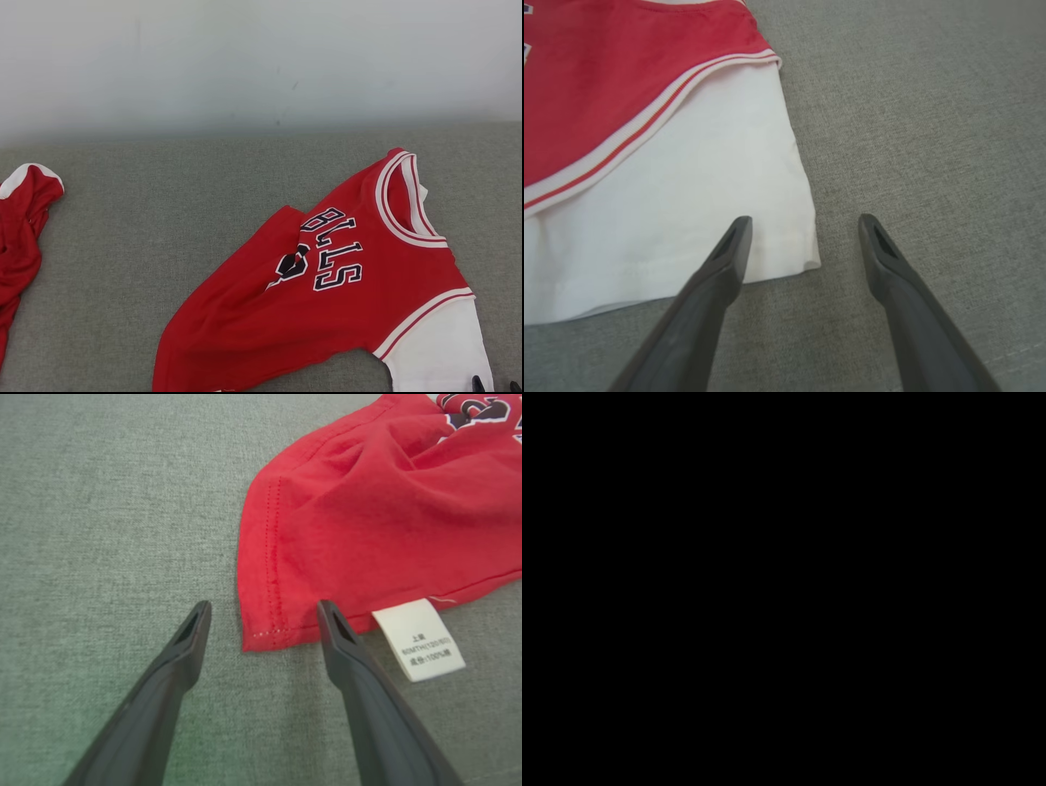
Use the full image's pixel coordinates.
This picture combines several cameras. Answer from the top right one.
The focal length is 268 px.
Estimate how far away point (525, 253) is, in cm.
11.0
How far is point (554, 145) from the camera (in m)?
0.132
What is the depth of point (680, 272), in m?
0.108
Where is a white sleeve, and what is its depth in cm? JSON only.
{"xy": [673, 207], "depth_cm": 12.1}
